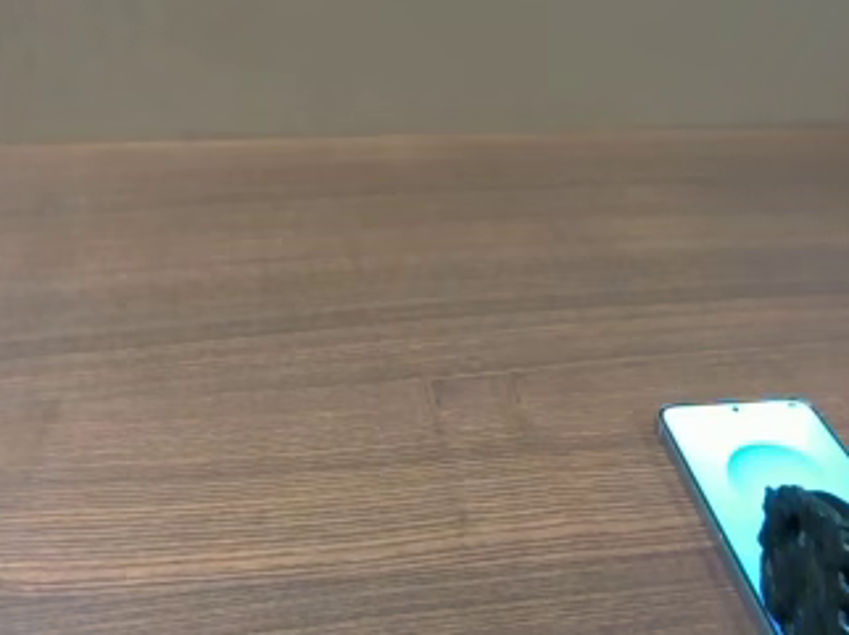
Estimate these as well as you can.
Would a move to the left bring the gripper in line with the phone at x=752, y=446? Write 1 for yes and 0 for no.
0
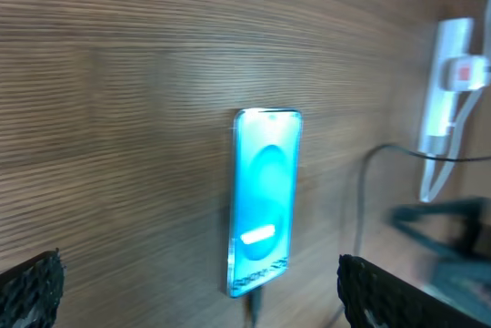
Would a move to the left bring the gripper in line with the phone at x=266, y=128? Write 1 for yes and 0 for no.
0
